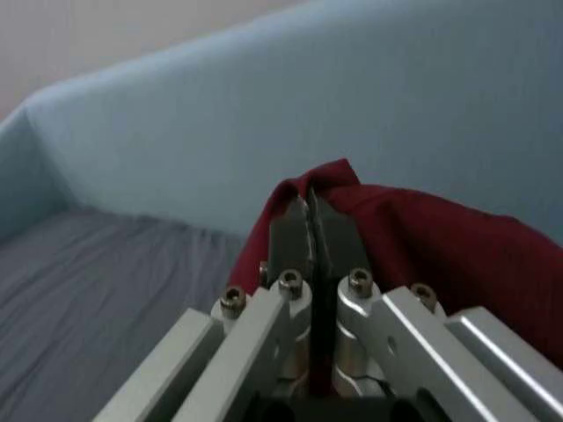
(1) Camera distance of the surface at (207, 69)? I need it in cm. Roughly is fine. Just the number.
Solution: 65
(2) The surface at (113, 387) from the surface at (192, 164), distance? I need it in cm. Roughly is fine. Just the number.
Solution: 45
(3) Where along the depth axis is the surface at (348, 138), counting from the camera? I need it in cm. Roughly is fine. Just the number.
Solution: 54
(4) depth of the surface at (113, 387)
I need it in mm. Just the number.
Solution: 455
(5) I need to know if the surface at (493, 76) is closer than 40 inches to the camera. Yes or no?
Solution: Yes.
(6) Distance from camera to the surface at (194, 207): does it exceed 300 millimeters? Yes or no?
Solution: Yes.
